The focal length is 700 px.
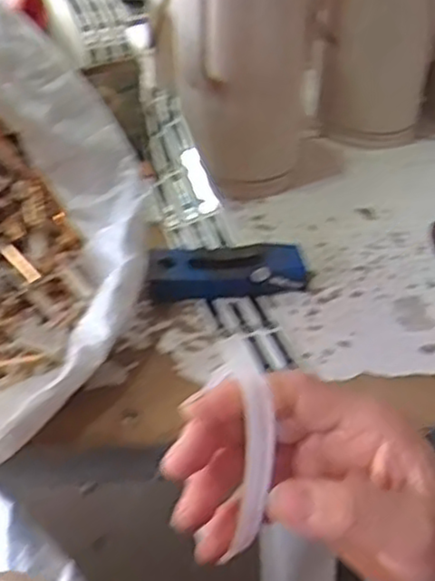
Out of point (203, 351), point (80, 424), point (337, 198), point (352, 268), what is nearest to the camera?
point (80, 424)

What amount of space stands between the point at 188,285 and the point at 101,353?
150 millimetres

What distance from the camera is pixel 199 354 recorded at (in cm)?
55.2

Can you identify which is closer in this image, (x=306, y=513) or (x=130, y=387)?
(x=306, y=513)

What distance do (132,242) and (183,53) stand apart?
22.3cm

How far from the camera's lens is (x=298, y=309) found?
1.975ft

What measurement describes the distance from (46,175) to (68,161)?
0.079 ft

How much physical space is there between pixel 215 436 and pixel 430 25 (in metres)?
0.72

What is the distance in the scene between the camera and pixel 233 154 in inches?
28.97

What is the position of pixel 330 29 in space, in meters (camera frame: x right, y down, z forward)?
(0.132, -0.305, 0.802)

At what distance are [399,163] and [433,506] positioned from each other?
0.66 metres

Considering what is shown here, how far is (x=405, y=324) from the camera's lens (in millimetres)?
594

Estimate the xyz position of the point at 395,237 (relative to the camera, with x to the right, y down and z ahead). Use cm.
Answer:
(18.3, -5.4, 69.9)

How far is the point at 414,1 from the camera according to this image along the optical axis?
77.1 cm

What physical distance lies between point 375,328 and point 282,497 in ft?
1.23

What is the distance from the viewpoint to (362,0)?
786 mm

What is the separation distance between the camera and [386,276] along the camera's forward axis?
63.8cm

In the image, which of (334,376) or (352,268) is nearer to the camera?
(334,376)

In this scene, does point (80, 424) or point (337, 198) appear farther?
point (337, 198)

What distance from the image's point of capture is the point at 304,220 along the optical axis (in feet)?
2.40

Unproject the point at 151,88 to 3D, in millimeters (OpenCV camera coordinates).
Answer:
(-78, -242, 841)

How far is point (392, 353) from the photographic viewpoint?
0.56m

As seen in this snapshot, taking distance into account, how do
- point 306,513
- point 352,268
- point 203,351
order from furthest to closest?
point 352,268
point 203,351
point 306,513
